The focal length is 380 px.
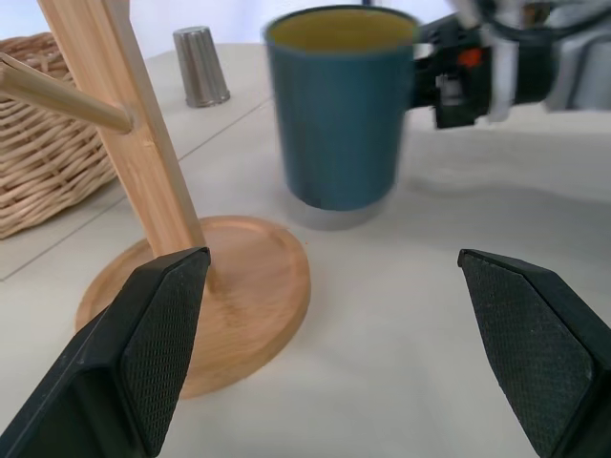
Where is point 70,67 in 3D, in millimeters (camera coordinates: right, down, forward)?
(-83, -58, 131)

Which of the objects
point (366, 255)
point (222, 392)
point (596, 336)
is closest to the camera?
point (596, 336)

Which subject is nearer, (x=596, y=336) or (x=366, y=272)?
(x=596, y=336)

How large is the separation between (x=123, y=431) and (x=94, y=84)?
12.2cm

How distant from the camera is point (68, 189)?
0.293 m

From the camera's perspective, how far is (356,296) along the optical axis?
212 mm

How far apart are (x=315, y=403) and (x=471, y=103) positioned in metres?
0.191

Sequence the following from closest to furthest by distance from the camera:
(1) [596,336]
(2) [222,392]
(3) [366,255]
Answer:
(1) [596,336], (2) [222,392], (3) [366,255]

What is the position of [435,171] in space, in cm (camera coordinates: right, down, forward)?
(10.4, -4.7, 30.0)

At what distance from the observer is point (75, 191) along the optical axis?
29.7 centimetres

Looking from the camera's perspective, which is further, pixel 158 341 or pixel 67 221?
pixel 67 221

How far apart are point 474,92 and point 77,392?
0.240 metres

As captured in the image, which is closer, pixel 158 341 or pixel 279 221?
pixel 158 341

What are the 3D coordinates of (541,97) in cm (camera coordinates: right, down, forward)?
(14.2, -8.0, 22.4)

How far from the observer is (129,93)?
138mm

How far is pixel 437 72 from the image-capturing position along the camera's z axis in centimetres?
22.9

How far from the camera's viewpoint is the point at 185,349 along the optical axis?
84mm

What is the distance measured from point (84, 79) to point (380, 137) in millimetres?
145

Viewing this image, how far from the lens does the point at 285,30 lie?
0.687 ft

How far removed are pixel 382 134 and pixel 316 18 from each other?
3.08 inches

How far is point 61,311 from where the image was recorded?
0.227 metres

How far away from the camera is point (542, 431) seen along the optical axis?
6.7 cm

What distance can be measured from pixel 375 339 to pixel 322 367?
31 millimetres
